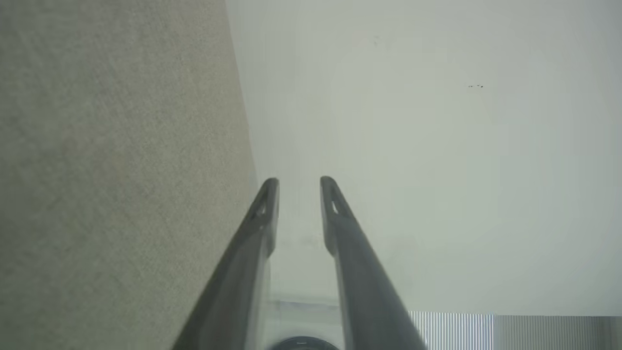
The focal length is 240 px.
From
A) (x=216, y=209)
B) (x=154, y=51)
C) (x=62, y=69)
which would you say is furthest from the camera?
(x=216, y=209)

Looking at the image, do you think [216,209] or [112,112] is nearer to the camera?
[112,112]

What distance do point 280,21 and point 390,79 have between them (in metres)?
0.28

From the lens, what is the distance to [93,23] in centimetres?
11.9

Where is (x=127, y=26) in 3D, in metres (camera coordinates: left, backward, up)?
(0.112, -0.141, 0.087)

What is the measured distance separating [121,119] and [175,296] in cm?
15.1

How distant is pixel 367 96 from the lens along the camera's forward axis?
571 millimetres

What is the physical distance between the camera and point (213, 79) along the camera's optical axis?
0.25m

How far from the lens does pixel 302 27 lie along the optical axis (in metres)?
0.51

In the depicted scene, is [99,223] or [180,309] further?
[180,309]

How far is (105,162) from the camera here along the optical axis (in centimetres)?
13.2

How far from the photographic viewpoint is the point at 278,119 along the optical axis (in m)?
0.63

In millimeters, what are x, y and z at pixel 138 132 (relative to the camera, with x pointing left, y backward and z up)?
(112, -154, 23)

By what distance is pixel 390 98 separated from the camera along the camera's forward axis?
559 millimetres

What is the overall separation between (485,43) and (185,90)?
1.962ft

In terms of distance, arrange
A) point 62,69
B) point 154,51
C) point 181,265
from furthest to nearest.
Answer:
1. point 181,265
2. point 154,51
3. point 62,69

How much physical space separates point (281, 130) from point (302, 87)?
0.13 metres

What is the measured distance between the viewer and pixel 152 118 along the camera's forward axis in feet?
0.54

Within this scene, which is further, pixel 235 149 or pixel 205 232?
pixel 235 149

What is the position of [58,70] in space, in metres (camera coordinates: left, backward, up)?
(0.118, -0.105, 0.046)

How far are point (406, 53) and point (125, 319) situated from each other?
2.003 ft

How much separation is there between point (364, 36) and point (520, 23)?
30.8 cm

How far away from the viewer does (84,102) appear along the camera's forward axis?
0.12 m
